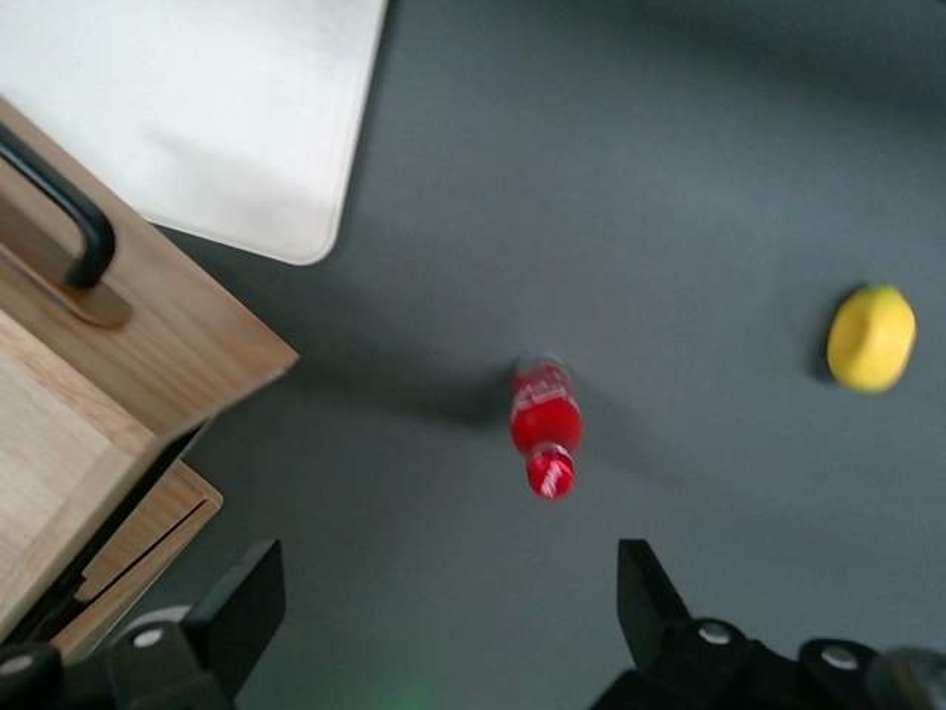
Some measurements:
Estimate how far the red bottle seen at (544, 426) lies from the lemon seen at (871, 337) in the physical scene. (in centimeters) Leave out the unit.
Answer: 27.8
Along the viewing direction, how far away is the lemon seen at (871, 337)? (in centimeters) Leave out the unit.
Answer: 44.4
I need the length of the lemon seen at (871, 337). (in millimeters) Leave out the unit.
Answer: 89
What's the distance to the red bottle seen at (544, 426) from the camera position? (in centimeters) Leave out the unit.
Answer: 38.2
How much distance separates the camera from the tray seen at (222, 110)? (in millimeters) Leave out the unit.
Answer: 479
